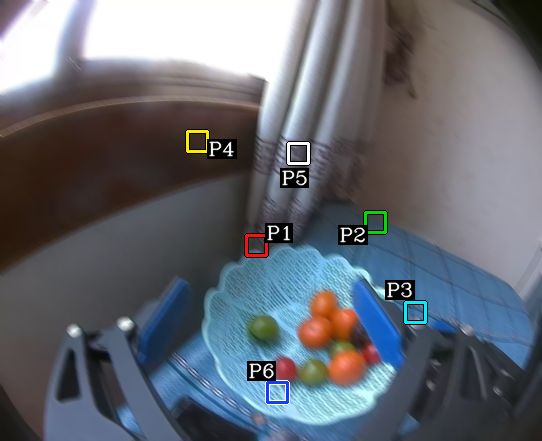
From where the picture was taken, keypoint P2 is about 511 mm away.
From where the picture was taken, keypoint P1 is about 342 mm away.
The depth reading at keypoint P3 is 260 mm.
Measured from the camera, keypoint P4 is 238 mm away.
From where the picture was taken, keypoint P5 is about 260 mm away.
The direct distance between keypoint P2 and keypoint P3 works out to 294 mm.
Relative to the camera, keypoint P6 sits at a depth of 147 mm.
